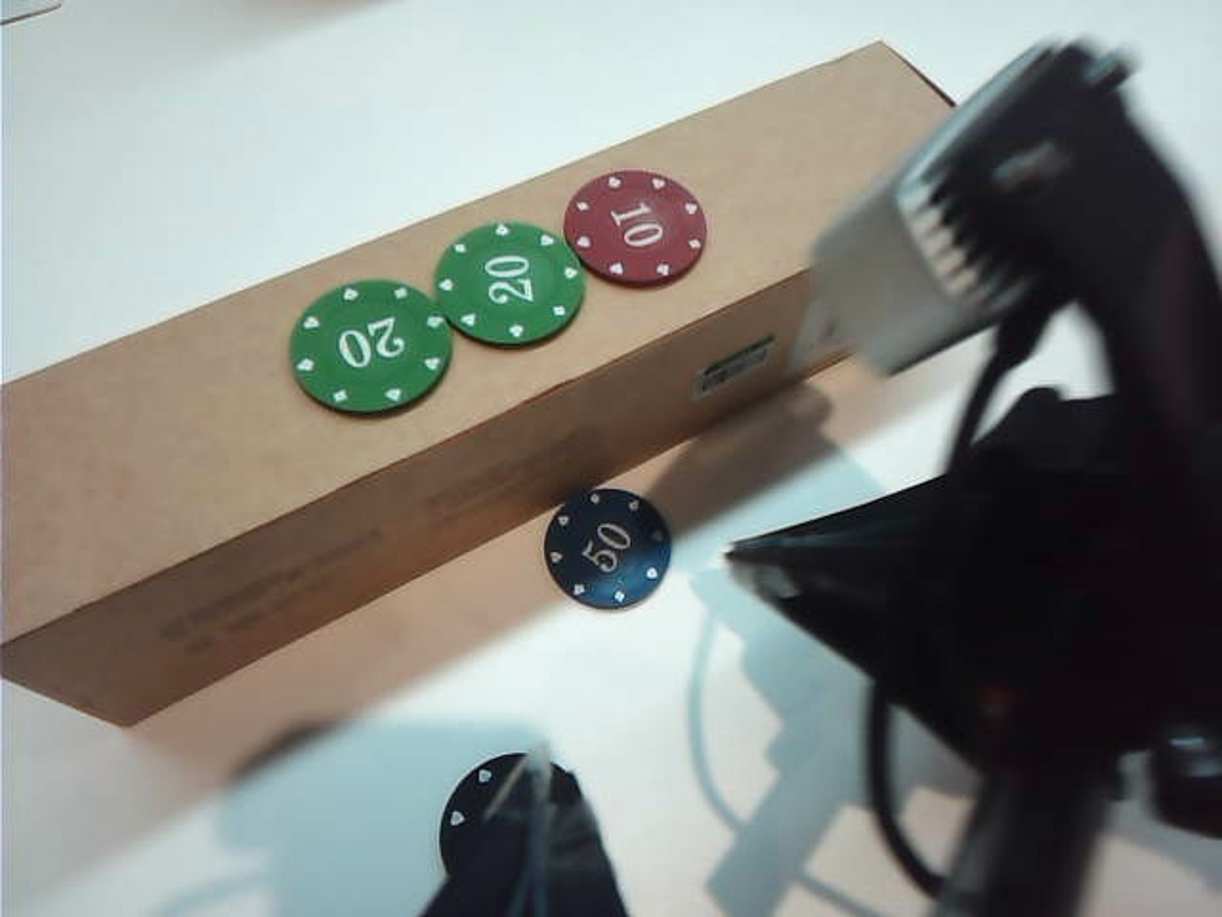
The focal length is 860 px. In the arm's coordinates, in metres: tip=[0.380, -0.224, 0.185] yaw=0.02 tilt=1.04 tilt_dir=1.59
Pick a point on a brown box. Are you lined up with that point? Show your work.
Brown box: at (230, 497)
Spot straight below the gripper: (584, 906)
Gap right in the picture ≈ -0.082 m
Gap up in the picture ≈ 0.076 m
Picture right, in the arm's axes = (cos(yaw), sin(yaw)) = (cos(0.02), sin(0.02)) = (1.000, 0.020)
Picture up, in the arm's axes = (-sin(yaw), cos(yaw)) = (-0.020, 1.000)
Move = gap right × picture right + gap up × picture up = -0.082 × (1.000, 0.020) + 0.076 × (-0.020, 1.000) = (-0.084, 0.074) m
Goal = tip + move = (0.380, -0.224) + (-0.084, 0.074) = (0.296, -0.150) m
Length of the move = √((-0.084)² + 0.074²) = 0.112 m
Lined up (within 0.02 m)? 0.112 ≥ 0.02, so no
